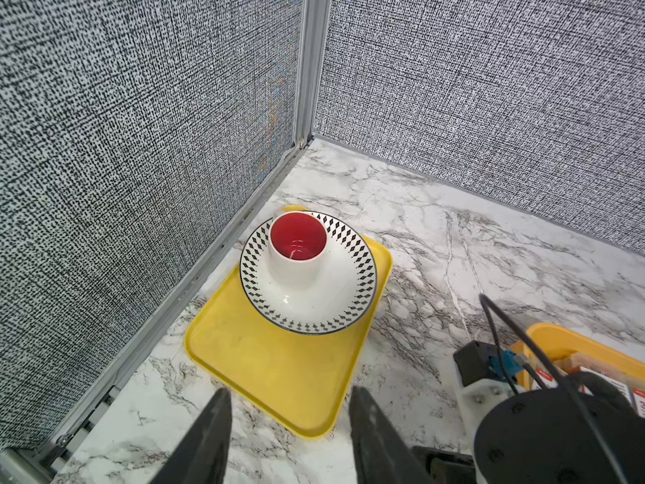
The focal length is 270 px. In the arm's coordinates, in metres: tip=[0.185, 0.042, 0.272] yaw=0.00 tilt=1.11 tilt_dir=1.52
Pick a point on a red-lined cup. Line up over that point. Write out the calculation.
Red-lined cup: at (298, 232)
Spot straight below the gripper: (267, 444)
Offset right in the image ~ 0.036 m
Offset up in the image ~ 0.240 m
Image right, in the arm's axes = (cos(yaw), sin(yaw)) = (cos(0.00), sin(0.00)) = (1.000, 0.000)
Image up, in the arm's axes = (-sin(yaw), cos(yaw)) = (0.000, 1.000)
Move = offset right * image right + offset up * image up = 0.036 * (1.000, 0.000) + 0.240 * (0.000, 1.000) = (0.036, 0.240) m
Target = tip + move = (0.185, 0.042) + (0.036, 0.240) = (0.221, 0.282) m
Length of the move = sqrt(0.036**2 + 0.240**2) = 0.243 m
Already lined up (within 0.02 m)? 0.243 >= 0.02, so no
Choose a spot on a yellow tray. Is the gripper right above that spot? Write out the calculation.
Yellow tray: at (290, 372)
Spot straight below the gripper: (267, 444)
Offset right in the image ~ 0.028 m
Offset up in the image ~ 0.072 m
Image right, in the arm's axes = (cos(yaw), sin(yaw)) = (cos(0.00), sin(0.00)) = (1.000, 0.000)
Image up, in the arm's axes = (-sin(yaw), cos(yaw)) = (0.000, 1.000)
Move = offset right * image right + offset up * image up = 0.028 * (1.000, 0.000) + 0.072 * (0.000, 1.000) = (0.028, 0.072) m
Target = tip + move = (0.185, 0.042) + (0.028, 0.072) = (0.213, 0.114) m
Length of the move = sqrt(0.028**2 + 0.072**2) = 0.077 m
Lined up (within 0.02 m)? 0.077 >= 0.02, so no
